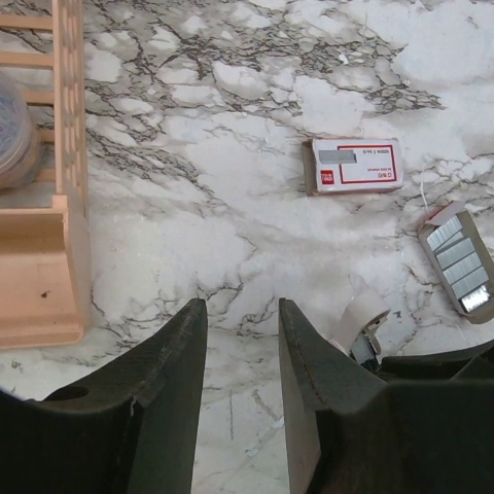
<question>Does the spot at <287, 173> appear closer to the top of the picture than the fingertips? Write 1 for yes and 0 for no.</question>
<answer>1</answer>
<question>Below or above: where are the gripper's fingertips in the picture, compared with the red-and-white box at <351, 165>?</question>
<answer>below</answer>
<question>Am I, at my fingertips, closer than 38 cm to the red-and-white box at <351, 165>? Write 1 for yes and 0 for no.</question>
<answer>1</answer>
